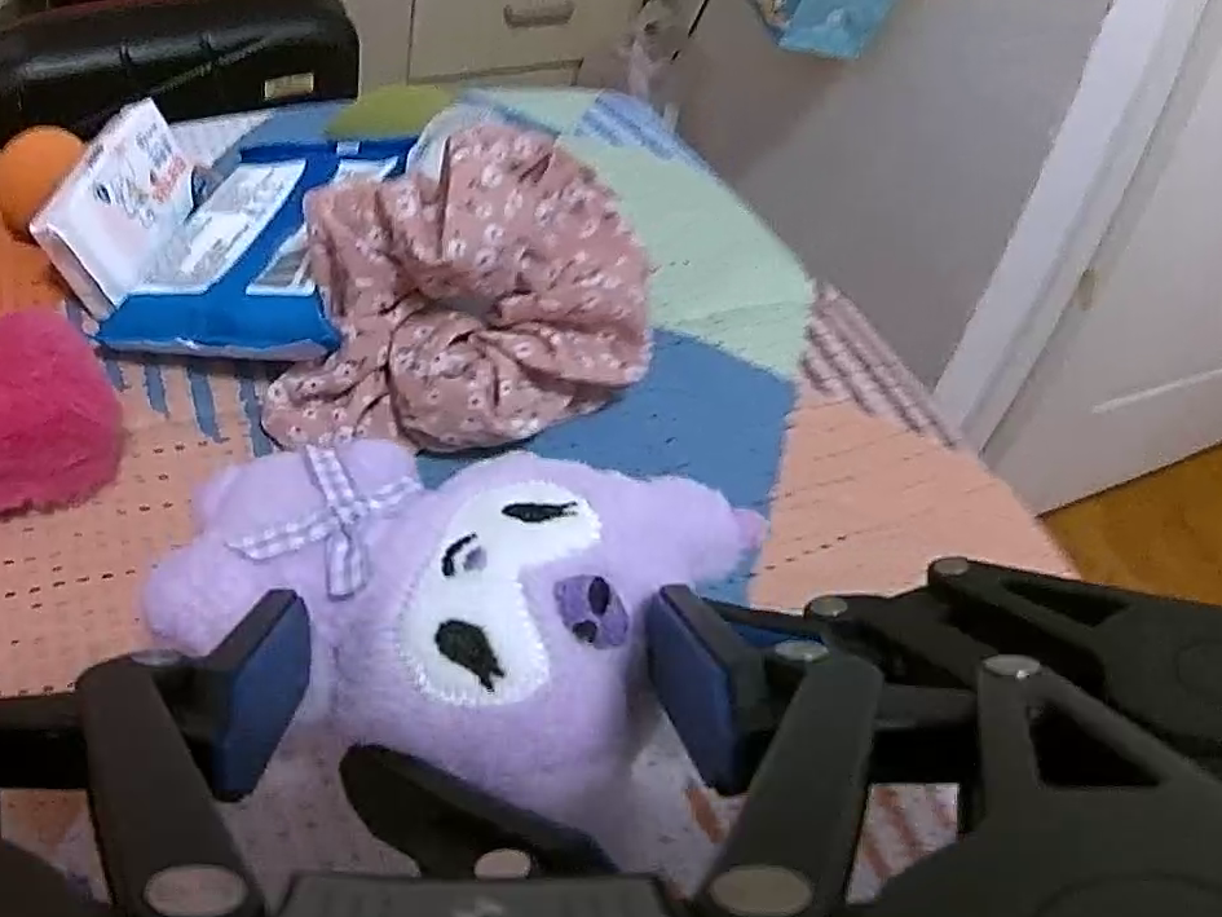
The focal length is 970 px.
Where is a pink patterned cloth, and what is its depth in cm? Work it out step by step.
Location: (485, 286)
Opposite edges: (320, 287), (647, 287)
Apparent size = 647 - 320 = 327 px
True size ≈ 9.6 cm
Depth = focal length × true size / apparent size = 970 × 9.6 / 327 = 28.5 cm
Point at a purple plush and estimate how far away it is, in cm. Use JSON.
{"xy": [477, 613], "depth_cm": 15.5}
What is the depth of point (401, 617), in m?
0.16
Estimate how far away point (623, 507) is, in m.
0.18
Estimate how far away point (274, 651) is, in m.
0.13
